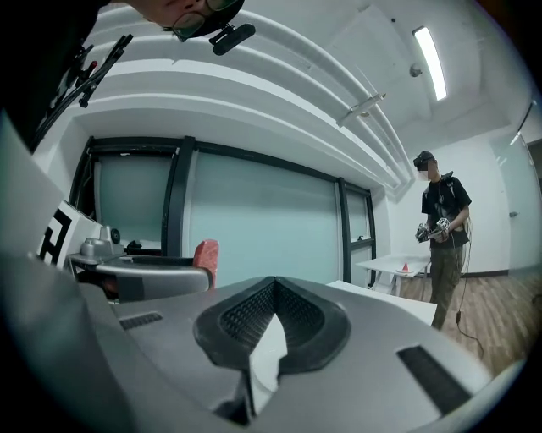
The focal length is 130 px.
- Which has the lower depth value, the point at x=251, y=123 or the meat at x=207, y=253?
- The meat at x=207, y=253, I think.
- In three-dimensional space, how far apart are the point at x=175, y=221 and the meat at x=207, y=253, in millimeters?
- Estimated: 731 millimeters.
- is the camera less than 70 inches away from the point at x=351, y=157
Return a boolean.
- True
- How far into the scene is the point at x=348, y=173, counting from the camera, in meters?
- 1.36 meters, roughly.
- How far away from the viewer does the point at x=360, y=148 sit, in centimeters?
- I'd say 118 centimeters.
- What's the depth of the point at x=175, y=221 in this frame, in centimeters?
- The depth is 65 centimeters.
